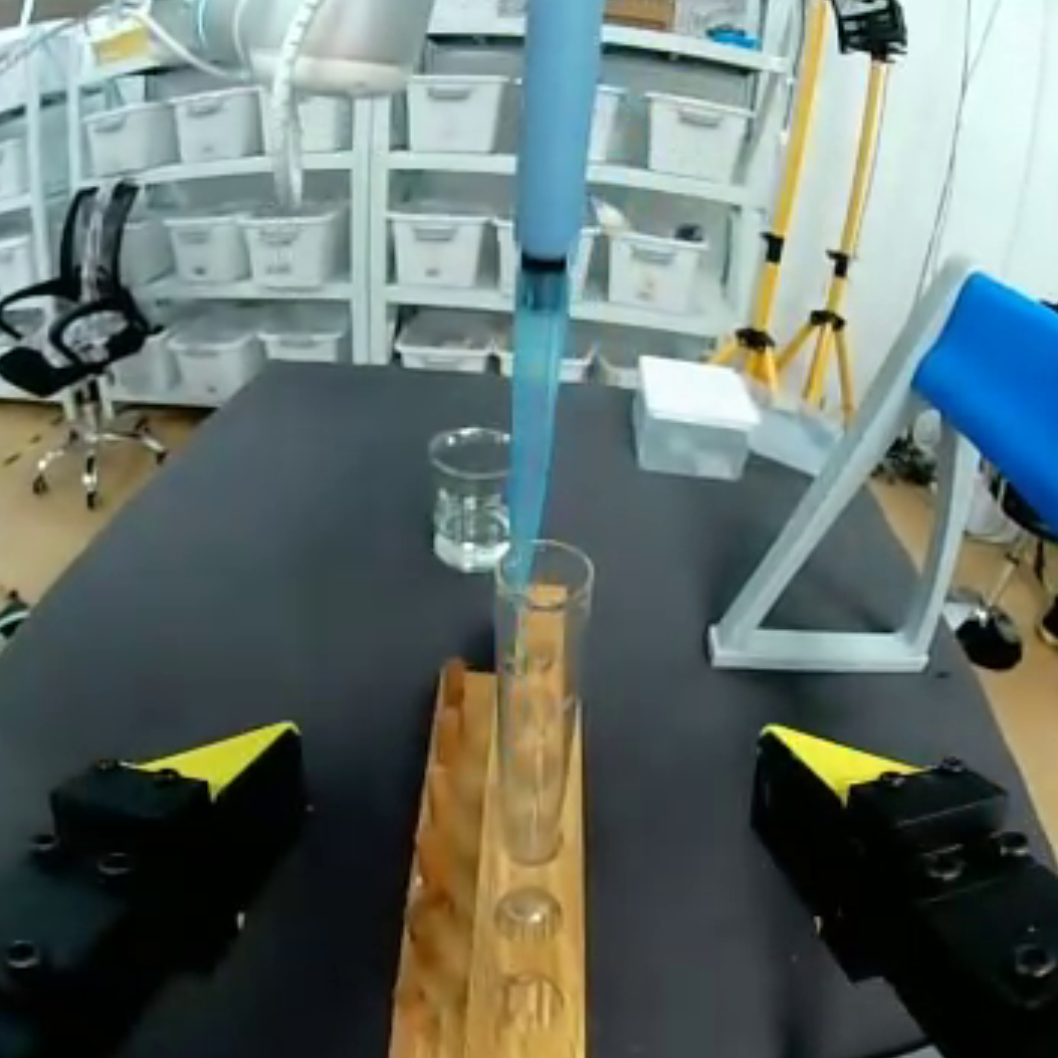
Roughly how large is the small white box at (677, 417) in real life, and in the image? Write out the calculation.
True size ≈ 11.3 cm
Edges: (633, 411), (755, 429)
Size in pixels = sqrt((755 - 633)^2 + (429 - 411)^2) = 123 px
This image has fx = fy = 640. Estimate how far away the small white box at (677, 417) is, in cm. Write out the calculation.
Depth = focal length * true size / size in pixels = 640 * 11.3 / 123 = 58.8 cm
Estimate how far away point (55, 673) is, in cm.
31.5
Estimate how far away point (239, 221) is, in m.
1.68
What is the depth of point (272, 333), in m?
1.98
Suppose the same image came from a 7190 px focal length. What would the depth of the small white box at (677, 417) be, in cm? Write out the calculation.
Depth = focal length * true size / size in pixels = 7190 * 11.3 / 123 = 660.5 cm
